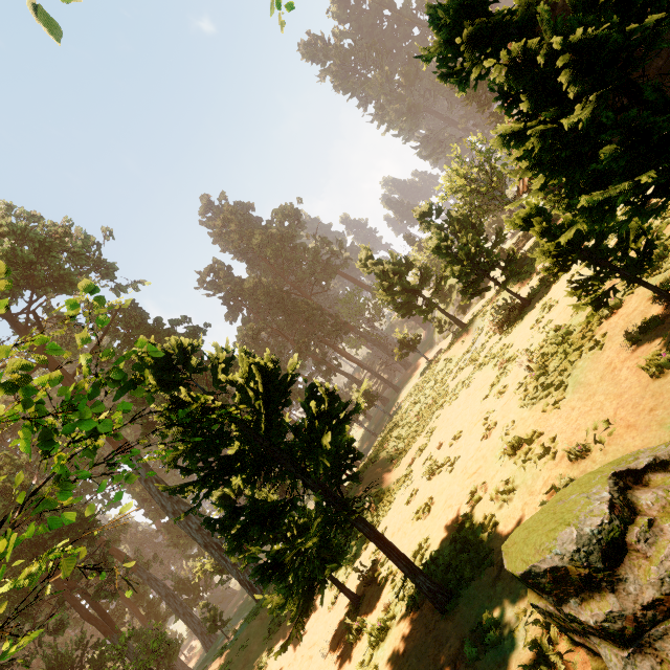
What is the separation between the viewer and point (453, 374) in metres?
22.8

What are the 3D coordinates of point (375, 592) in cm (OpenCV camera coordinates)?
(126, 803, 1046)

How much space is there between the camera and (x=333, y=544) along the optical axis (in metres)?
5.14

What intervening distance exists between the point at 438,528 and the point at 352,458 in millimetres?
3516

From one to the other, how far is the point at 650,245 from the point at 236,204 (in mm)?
74095

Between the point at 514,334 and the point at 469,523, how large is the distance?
10.8 m

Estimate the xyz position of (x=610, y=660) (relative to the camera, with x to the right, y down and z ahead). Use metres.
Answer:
(2.75, 3.24, 3.33)

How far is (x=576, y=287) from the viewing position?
657 centimetres

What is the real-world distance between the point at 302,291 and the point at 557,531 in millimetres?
54331

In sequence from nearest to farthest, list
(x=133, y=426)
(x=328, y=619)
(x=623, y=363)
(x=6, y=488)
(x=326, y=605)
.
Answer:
(x=623, y=363), (x=328, y=619), (x=326, y=605), (x=6, y=488), (x=133, y=426)

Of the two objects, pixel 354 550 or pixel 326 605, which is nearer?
pixel 326 605

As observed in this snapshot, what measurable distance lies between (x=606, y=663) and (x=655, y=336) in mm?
5848

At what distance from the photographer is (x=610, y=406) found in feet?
21.1

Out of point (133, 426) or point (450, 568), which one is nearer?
point (450, 568)

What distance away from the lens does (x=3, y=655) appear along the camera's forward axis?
4.77m

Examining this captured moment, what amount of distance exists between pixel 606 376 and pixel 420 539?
6839mm

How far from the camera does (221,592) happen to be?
56781 mm

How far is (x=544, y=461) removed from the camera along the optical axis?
7.21 meters

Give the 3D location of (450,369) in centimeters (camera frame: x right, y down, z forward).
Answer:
(857, 252, 2481)

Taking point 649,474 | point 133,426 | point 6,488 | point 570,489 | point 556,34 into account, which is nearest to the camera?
point 556,34

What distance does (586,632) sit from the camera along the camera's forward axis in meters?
3.53

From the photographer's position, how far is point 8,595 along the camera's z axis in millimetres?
23484

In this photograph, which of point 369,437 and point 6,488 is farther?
point 369,437
